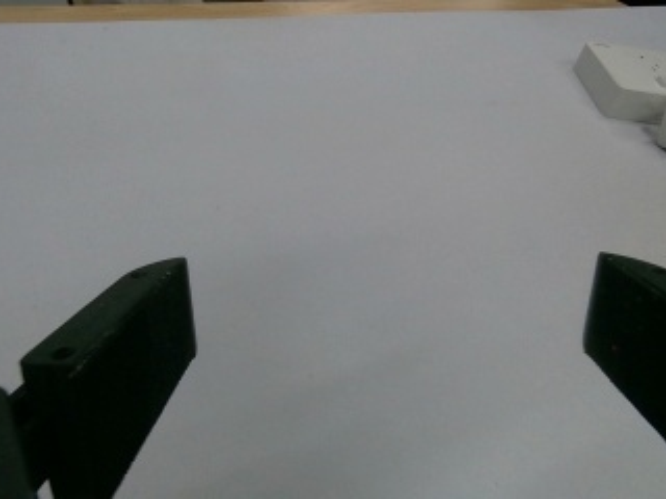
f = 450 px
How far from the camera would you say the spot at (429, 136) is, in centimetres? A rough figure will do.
I'd estimate 29 centimetres.

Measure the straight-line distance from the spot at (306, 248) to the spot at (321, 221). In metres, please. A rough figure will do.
I'd say 0.02 metres.

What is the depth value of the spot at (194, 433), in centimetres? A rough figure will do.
Roughly 15 centimetres.

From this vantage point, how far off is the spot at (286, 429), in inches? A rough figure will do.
Looks like 6 inches.

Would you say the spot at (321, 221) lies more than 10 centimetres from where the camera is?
yes

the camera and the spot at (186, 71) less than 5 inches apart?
no

